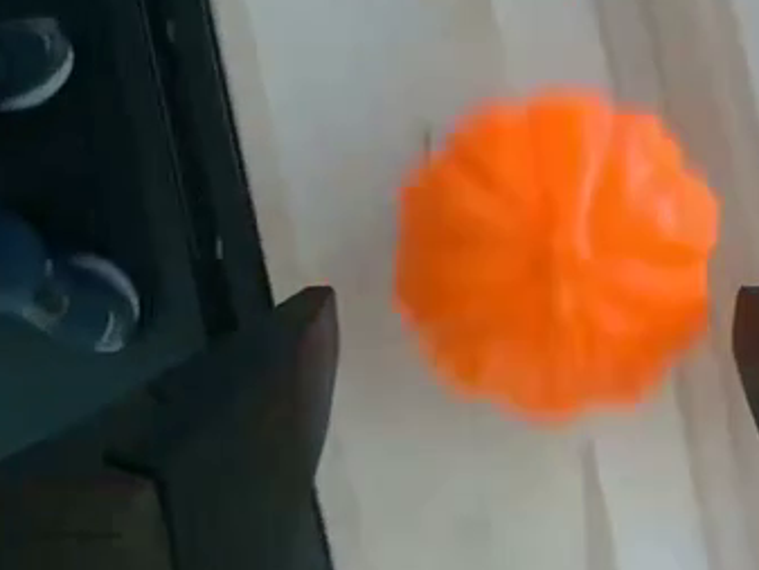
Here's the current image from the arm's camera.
Operator: tool tip to the orange fruit at [557, 248], distance please
Use a full sentence.
Robot: Measured at the fingertips, my distance to the orange fruit at [557, 248] is 1.1 centimetres.
